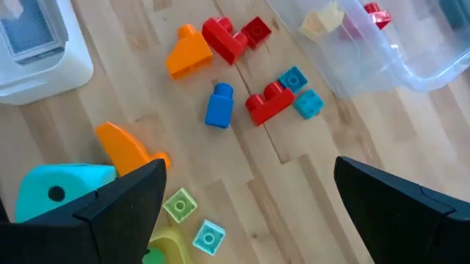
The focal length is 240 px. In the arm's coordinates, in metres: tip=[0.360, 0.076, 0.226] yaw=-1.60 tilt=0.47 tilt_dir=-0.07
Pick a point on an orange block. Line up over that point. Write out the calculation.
Orange block: pixel (125, 149)
Spot straight below the gripper: (237, 162)
Offset right in the picture ≈ -0.144 m
Offset up in the picture ≈ 0.017 m
Picture right, in the arm's axes = (cos(yaw), sin(yaw)) = (cos(-1.60), sin(-1.60)) = (-0.029, -1.000)
Picture up, in the arm's axes = (-sin(yaw), cos(yaw)) = (1.000, -0.029)
Move = offset right × picture right + offset up × picture up = -0.144 × (-0.029, -1.000) + 0.017 × (1.000, -0.029) = (0.021, 0.144) m
Target = tip + move = (0.360, 0.076) + (0.021, 0.144) = (0.381, 0.220) m
Distance to move = √(0.021² + 0.144²) = 0.146 m
Lined up to begin with (within 0.02 m)? 0.146 ≥ 0.02, so no
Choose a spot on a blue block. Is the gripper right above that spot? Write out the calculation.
Blue block: pixel (217, 114)
Spot straight below the gripper: (237, 162)
Offset right in the picture ≈ -0.027 m
Offset up in the picture ≈ 0.062 m
Picture right, in the arm's axes = (cos(yaw), sin(yaw)) = (cos(-1.60), sin(-1.60)) = (-0.029, -1.000)
Picture up, in the arm's axes = (-sin(yaw), cos(yaw)) = (1.000, -0.029)
Move = offset right × picture right + offset up × picture up = -0.027 × (-0.029, -1.000) + 0.062 × (1.000, -0.029) = (0.063, 0.025) m
Target = tip + move = (0.360, 0.076) + (0.063, 0.025) = (0.423, 0.101) m
Distance to move = √(0.063² + 0.025²) = 0.068 m
Lined up (within 0.02 m)? 0.068 ≥ 0.02, so no
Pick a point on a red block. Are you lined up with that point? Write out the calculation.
Red block: pixel (265, 107)
Spot straight below the gripper: (237, 162)
Offset right in the picture ≈ 0.037 m
Offset up in the picture ≈ 0.074 m
Picture right, in the arm's axes = (cos(yaw), sin(yaw)) = (cos(-1.60), sin(-1.60)) = (-0.029, -1.000)
Picture up, in the arm's axes = (-sin(yaw), cos(yaw)) = (1.000, -0.029)
Move = offset right × picture right + offset up × picture up = 0.037 × (-0.029, -1.000) + 0.074 × (1.000, -0.029) = (0.073, -0.039) m
Target = tip + move = (0.360, 0.076) + (0.073, -0.039) = (0.433, 0.037) m
Distance to move = √(0.073² + (-0.039)²) = 0.083 m
Lined up (within 0.02 m)? 0.083 ≥ 0.02, so no
